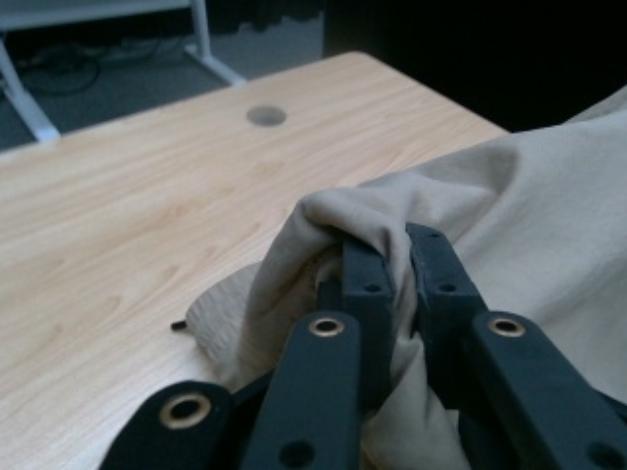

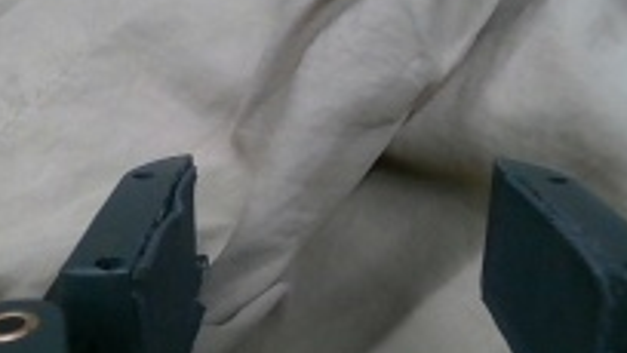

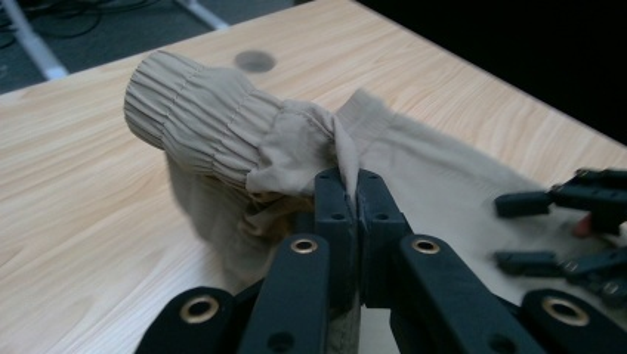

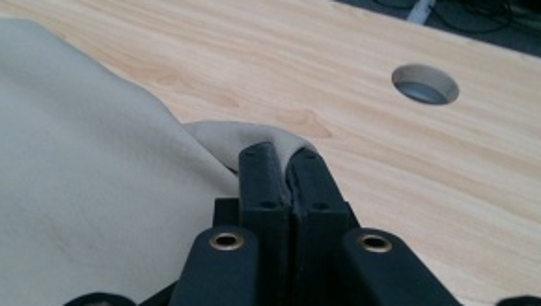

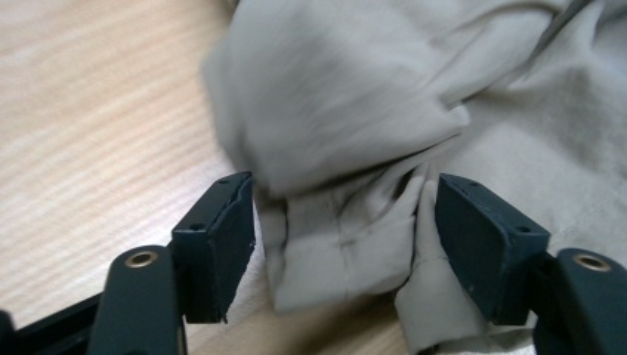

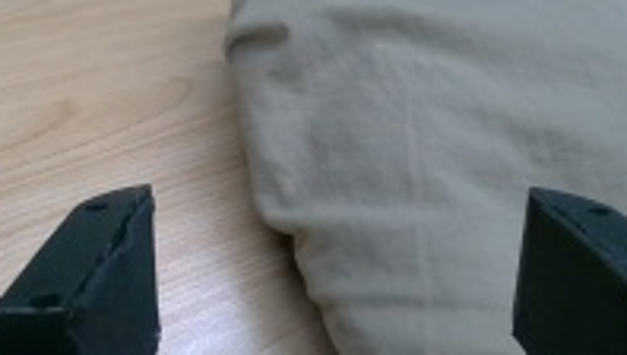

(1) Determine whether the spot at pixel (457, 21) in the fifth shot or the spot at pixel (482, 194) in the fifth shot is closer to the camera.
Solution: The spot at pixel (482, 194) in the fifth shot sits closer.
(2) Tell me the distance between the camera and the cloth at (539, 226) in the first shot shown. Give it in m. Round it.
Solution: Approximately 0.13 m.
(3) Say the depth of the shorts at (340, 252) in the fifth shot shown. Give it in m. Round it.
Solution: Approximately 0.10 m.
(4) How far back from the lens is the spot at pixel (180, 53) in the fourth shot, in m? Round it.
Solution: About 0.32 m.
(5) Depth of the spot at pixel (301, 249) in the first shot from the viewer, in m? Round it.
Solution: Close to 0.11 m.
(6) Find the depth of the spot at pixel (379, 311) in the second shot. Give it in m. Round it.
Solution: Estimated at 0.11 m.
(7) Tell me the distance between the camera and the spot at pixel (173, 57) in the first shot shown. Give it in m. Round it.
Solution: About 2.02 m from the camera.
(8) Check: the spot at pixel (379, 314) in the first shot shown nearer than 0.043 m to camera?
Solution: no
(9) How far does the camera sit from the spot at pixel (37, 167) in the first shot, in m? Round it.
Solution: Close to 0.45 m.
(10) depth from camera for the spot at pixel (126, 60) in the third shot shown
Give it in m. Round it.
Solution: That's 0.36 m.
